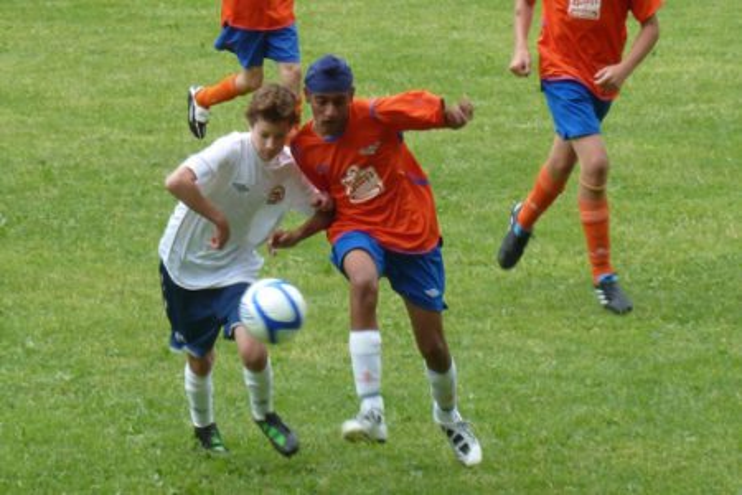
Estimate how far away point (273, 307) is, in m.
15.27
